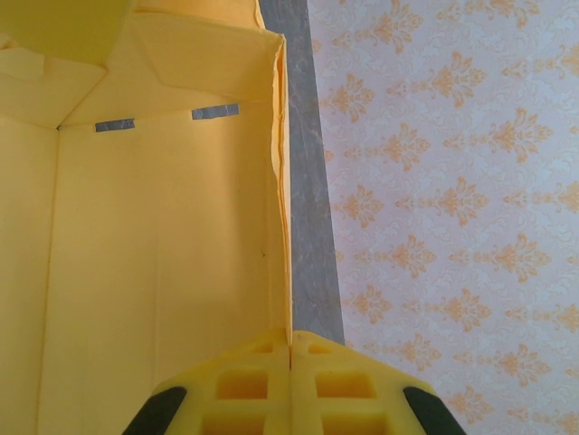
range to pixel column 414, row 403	5.9 cm.
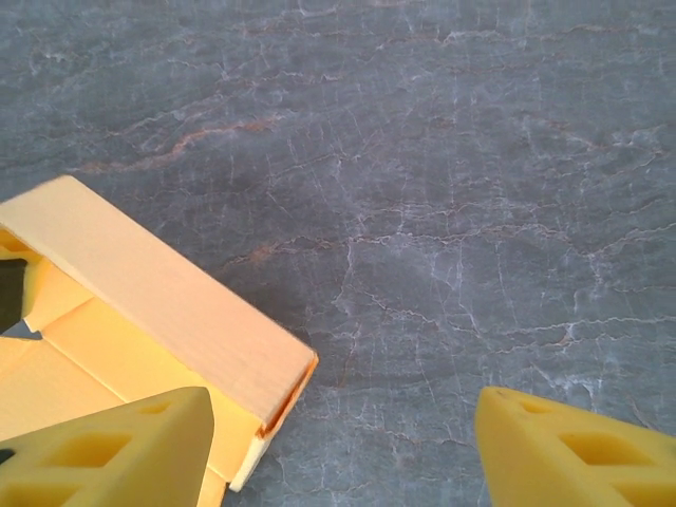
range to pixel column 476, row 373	23.9 cm.
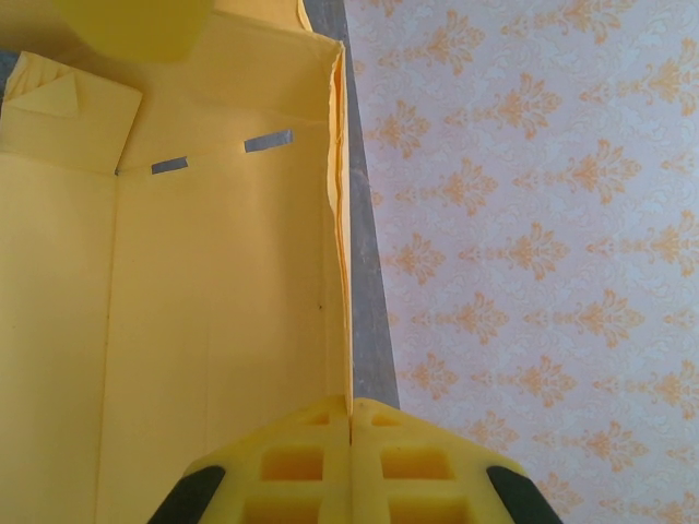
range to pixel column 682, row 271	38.6 cm.
